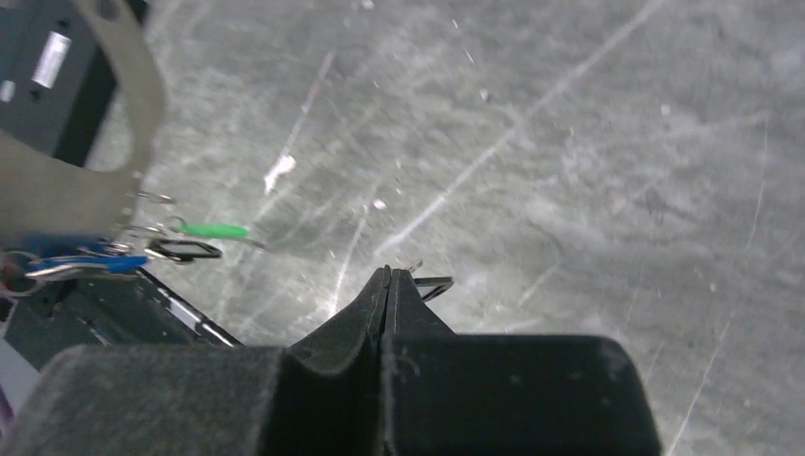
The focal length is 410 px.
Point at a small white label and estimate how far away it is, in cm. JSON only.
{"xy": [51, 59], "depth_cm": 35.3}
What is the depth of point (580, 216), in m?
0.229
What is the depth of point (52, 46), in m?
0.354
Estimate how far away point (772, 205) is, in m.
0.202
